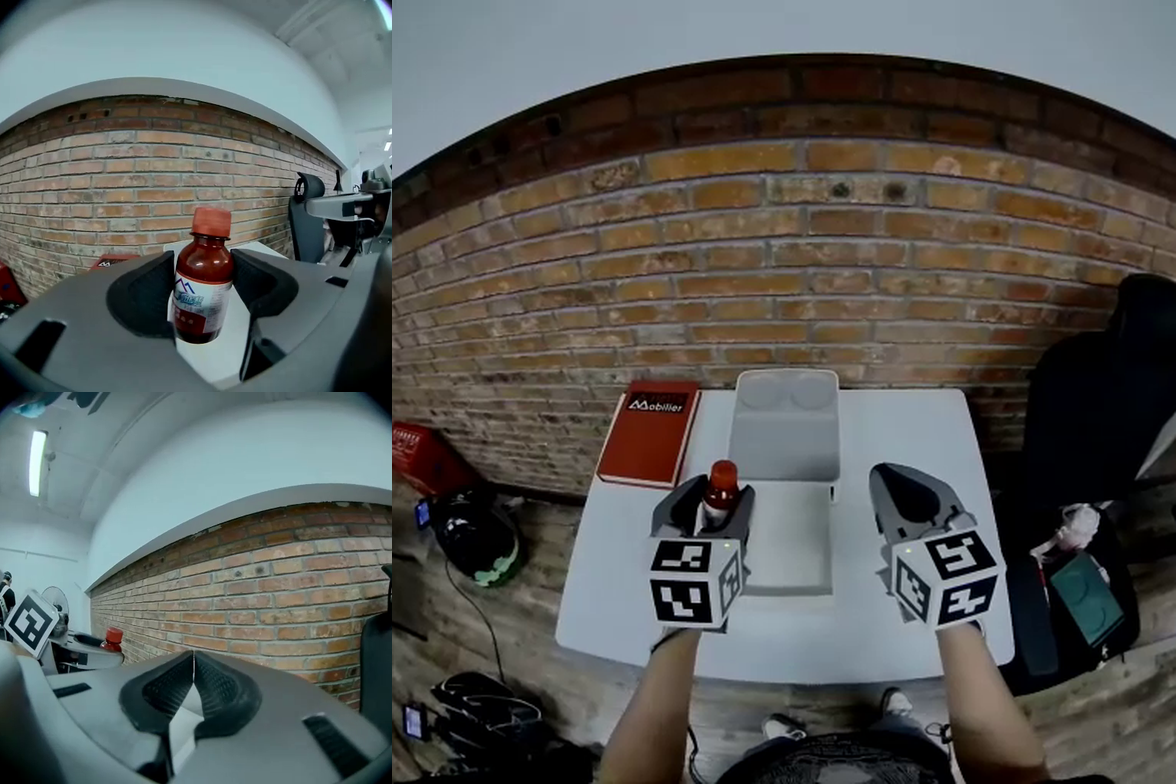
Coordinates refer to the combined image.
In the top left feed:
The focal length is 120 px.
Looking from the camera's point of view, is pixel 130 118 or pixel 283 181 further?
pixel 283 181

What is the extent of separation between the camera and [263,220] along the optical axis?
0.586 m

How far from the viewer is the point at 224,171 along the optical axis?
0.500 meters

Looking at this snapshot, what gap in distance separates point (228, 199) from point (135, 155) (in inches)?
17.02

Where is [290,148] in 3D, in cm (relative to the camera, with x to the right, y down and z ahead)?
(64.9, -32.6, 62.5)

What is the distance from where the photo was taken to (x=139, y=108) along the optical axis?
0.383 meters

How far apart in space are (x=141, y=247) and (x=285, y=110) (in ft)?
3.074

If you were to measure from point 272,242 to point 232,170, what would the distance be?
539 mm

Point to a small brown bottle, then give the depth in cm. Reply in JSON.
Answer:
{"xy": [201, 286], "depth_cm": 6.4}

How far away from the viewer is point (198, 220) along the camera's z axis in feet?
0.257

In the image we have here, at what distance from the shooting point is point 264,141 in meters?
0.554

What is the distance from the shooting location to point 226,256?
0.244 ft

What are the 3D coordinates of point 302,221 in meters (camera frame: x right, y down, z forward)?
(0.535, 0.132, 0.451)

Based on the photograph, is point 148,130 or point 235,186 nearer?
point 148,130

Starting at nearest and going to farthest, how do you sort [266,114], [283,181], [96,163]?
[96,163] < [266,114] < [283,181]

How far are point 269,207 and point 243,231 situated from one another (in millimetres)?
222

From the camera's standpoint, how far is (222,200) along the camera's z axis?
50.9cm

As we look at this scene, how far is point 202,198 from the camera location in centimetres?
48.2
